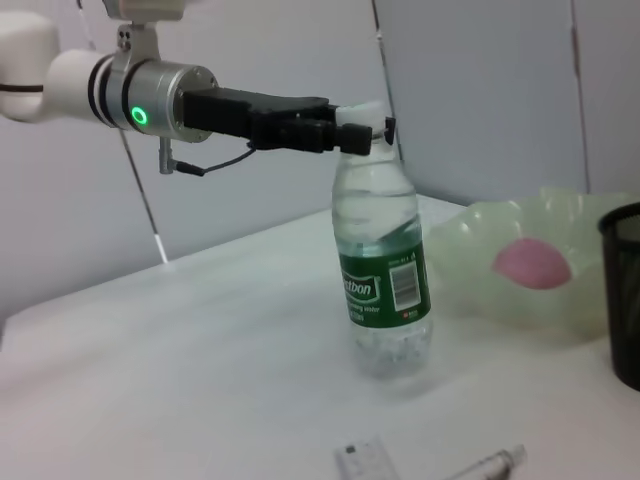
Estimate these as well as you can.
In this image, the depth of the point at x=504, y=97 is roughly 692 mm.
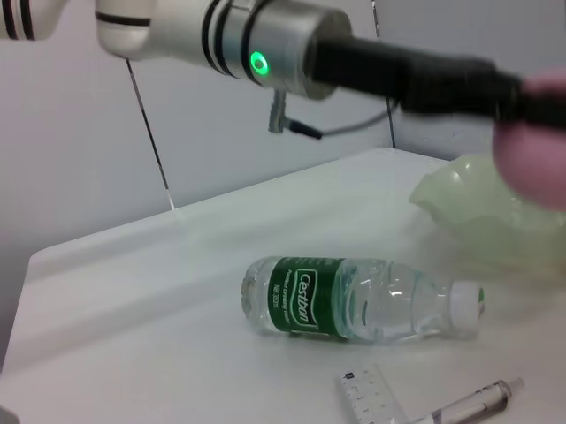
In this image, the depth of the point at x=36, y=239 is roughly 807 mm.
